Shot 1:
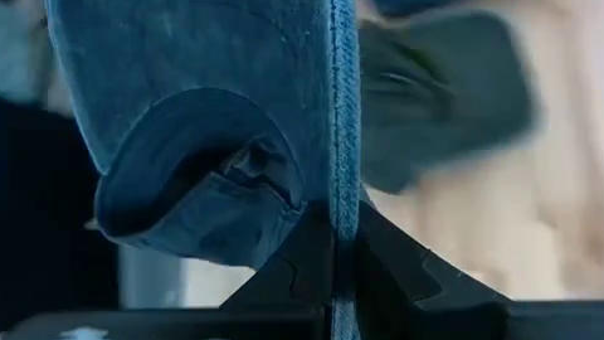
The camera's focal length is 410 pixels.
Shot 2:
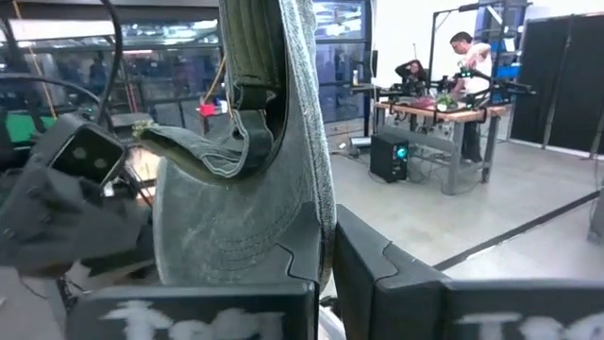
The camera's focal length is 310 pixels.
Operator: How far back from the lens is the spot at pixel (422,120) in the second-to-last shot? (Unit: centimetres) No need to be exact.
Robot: 45 cm
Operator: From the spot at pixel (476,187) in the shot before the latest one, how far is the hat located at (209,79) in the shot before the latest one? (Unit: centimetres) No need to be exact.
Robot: 34 cm
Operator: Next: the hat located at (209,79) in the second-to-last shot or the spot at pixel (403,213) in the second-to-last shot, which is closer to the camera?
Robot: the hat located at (209,79) in the second-to-last shot
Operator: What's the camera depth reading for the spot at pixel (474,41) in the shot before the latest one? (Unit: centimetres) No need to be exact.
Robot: 41 cm
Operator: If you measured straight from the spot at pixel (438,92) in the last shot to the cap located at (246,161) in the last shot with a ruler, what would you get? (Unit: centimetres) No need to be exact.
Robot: 374 cm
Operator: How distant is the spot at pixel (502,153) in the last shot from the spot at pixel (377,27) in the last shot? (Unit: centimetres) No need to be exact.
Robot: 245 cm
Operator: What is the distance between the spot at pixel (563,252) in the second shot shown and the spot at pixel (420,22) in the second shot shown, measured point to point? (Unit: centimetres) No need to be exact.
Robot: 293 cm
